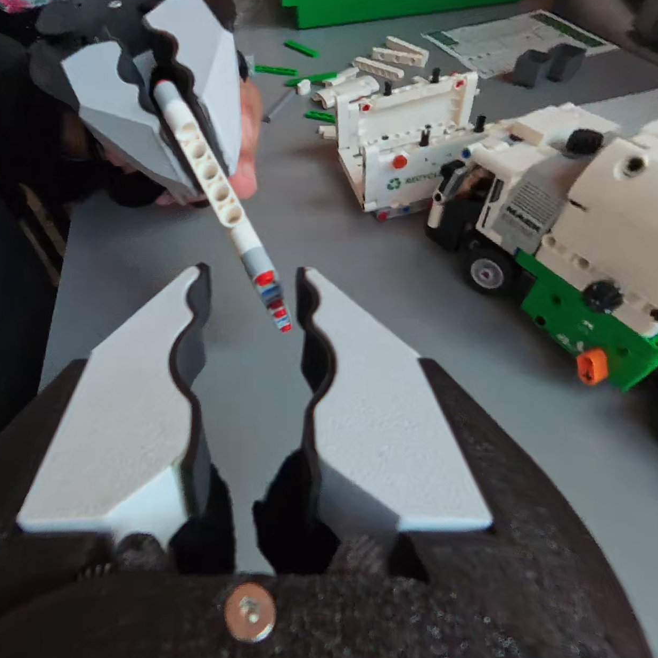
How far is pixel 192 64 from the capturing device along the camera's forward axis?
0.459ft

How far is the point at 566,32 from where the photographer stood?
1.572 feet

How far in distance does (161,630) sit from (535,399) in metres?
0.213

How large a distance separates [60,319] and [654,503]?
0.301m

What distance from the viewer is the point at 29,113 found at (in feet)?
0.870

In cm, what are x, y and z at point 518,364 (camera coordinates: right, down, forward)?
(9.1, 1.8, 23.8)

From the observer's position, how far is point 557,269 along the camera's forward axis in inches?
8.44

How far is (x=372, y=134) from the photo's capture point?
32.2 centimetres

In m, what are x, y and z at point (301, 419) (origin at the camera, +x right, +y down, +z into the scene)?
(-0.017, 0.044, 0.214)

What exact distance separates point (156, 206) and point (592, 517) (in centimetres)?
30.3

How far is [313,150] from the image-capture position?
345 millimetres

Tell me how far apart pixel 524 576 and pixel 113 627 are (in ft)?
0.171

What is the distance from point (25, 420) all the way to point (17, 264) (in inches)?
9.64

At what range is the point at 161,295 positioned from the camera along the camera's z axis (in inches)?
4.29

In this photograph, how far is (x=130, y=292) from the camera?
0.248m

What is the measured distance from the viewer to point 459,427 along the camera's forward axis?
83 mm

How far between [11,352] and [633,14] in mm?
591

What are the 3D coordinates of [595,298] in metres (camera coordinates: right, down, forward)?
(0.101, -0.012, 0.190)
